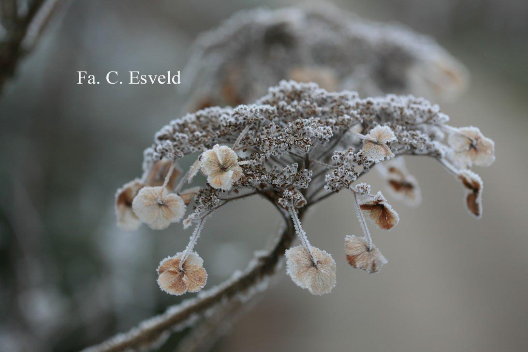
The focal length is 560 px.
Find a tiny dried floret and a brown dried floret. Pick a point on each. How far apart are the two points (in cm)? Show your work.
Tiny dried floret: pixel (158, 207), depth: about 22.4 cm
Brown dried floret: pixel (182, 275), depth: about 22.0 cm
Difference across the image: about 2.8 cm
Depth difference = 22.4 - 22.0 = 0.4 cm
Total distance = sqrt(difference across the image^2 + depth difference^2) = sqrt(2.8^2 + 0.4^2) = 2.8 cm
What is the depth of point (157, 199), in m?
0.224
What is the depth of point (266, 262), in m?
0.253
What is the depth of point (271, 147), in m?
0.221
